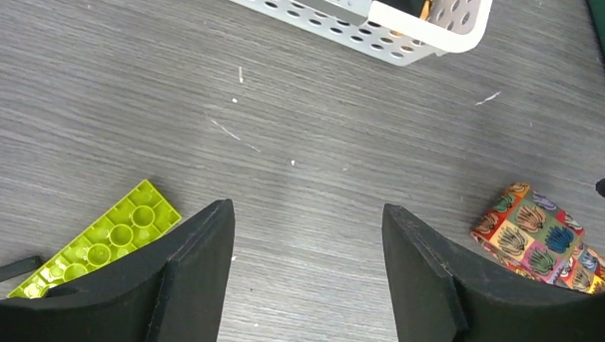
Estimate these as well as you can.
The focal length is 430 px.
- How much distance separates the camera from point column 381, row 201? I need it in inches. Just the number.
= 11.9
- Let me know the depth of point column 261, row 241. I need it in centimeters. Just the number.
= 28.3
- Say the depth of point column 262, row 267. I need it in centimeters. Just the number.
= 28.3
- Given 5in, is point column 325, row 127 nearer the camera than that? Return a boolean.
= false
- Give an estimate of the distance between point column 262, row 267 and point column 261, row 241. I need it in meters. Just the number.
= 0.017
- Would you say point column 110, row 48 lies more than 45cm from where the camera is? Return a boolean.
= false
